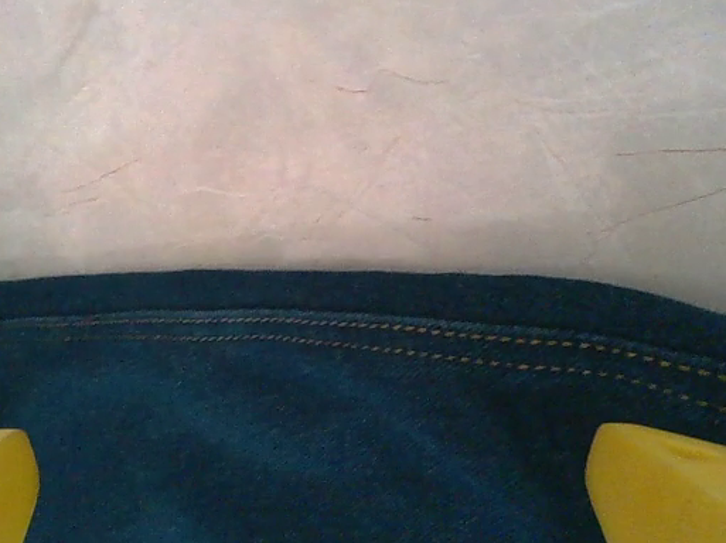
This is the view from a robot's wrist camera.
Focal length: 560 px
How far across, left or right, is the stitched denim at (237,429) from the jaws? [millimetres] No need to be exact.
Answer:
Left: 22 millimeters.
How far is it, along the gripper's heading, from the fingertips to the stitched denim at (237,429)? [millimetres] No need to be exact.
Answer:
63 millimeters.
